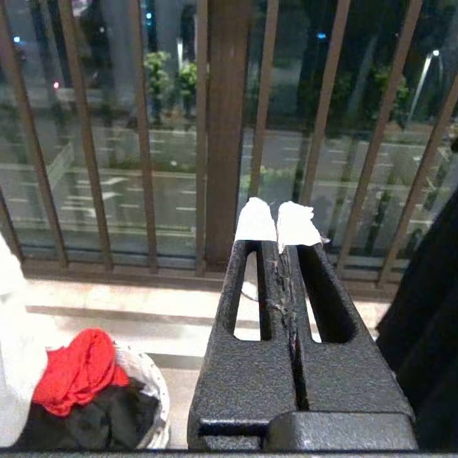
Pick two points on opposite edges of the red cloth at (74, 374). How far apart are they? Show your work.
Physical size ≈ 12.5 cm
Edge pixels: (61, 348), (88, 403)
Apparent size = √((88 - 61)² + (403 - 348)²) = 61 px
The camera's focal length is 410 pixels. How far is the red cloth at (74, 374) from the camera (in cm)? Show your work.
Depth = focal length × physical size / apparent size = 410 × 12.5 / 61 = 84.0 cm
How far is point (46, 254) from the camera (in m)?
1.18
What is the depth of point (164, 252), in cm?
113.4
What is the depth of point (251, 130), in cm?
88.0
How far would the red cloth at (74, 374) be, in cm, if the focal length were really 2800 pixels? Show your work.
Depth = focal length × physical size / apparent size = 2800 × 12.5 / 61 = 573.8 cm
